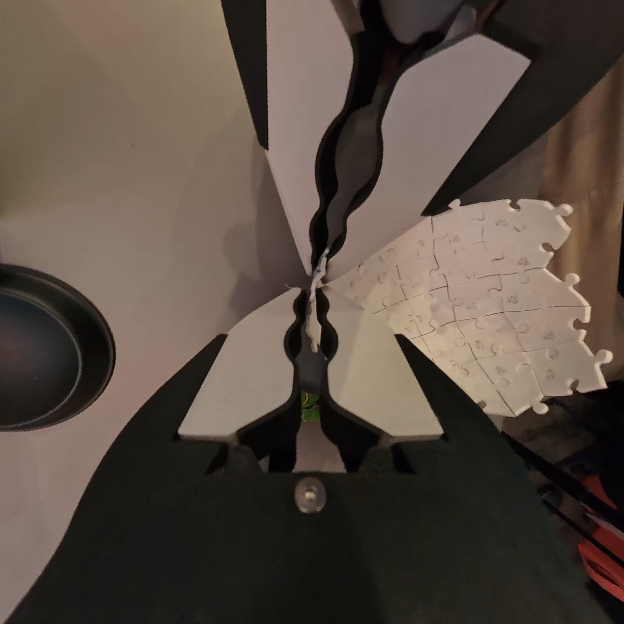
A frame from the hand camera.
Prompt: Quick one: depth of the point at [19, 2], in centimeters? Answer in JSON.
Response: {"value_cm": 11.2}

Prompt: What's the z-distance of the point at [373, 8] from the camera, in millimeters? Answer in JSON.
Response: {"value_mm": 73}

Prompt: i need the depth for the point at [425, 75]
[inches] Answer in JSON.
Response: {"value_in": 2.5}

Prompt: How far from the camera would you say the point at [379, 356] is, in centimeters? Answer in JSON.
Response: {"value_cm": 8.5}

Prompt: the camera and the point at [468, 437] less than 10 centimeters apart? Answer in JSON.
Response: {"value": true}

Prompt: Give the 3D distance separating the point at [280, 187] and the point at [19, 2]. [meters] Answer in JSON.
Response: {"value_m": 0.141}

